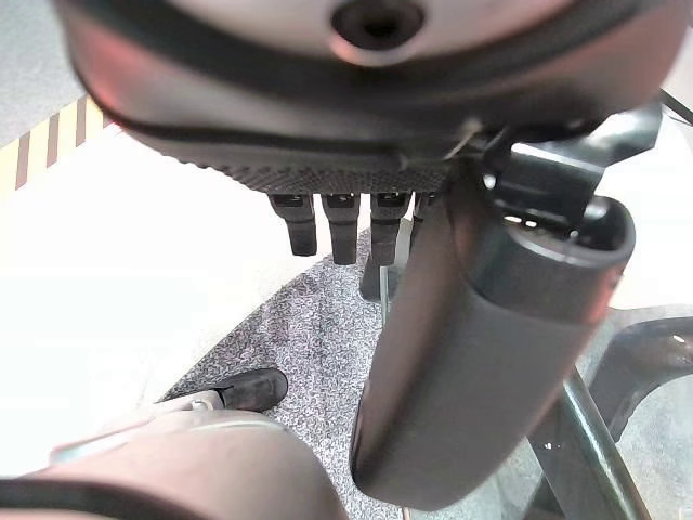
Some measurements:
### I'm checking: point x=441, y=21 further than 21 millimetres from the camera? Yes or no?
Yes

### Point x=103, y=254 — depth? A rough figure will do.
Around 570 millimetres

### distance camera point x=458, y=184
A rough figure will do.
Around 65 millimetres

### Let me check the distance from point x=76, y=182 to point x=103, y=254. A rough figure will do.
Around 147 millimetres

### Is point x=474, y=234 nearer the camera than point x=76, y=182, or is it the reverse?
Point x=474, y=234

